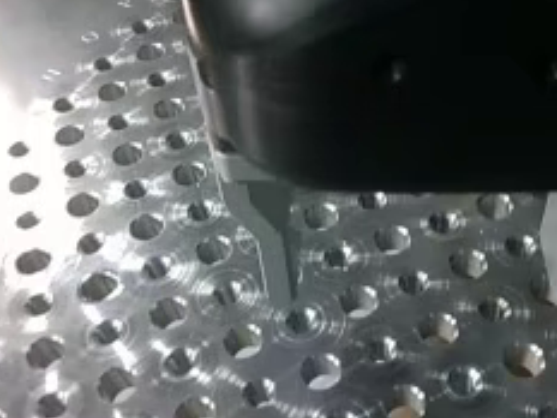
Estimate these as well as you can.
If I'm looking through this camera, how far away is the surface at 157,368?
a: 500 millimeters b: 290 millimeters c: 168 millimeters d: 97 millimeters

c

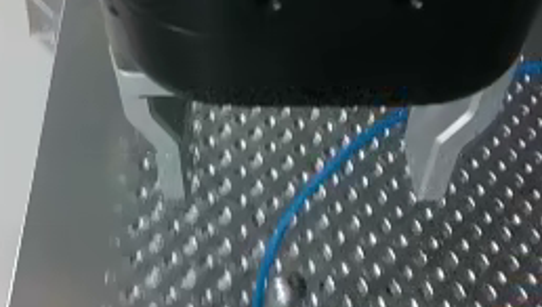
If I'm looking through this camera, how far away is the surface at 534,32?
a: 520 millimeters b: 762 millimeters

a

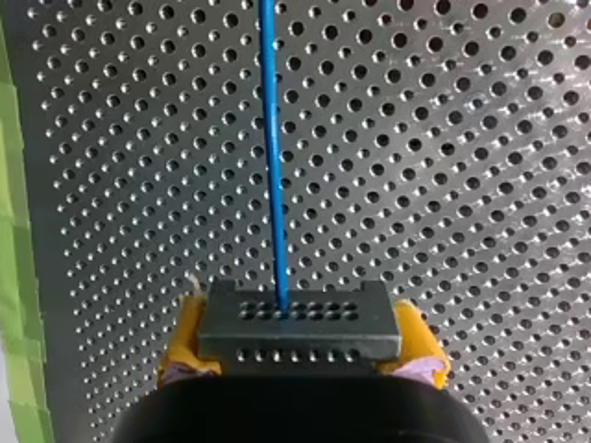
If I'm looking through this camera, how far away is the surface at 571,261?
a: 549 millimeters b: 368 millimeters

b

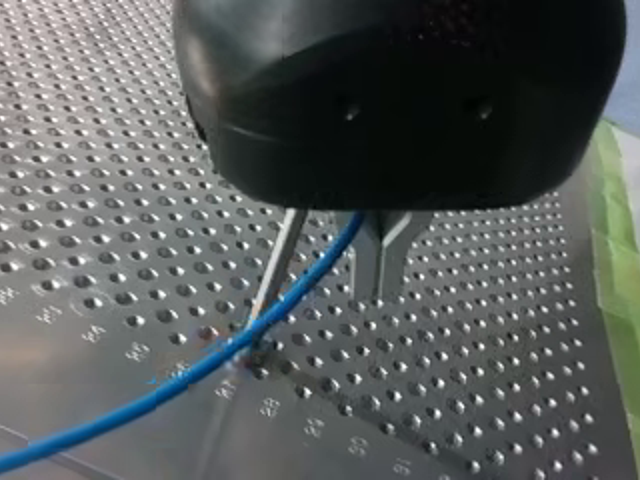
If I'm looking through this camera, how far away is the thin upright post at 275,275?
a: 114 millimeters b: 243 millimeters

b

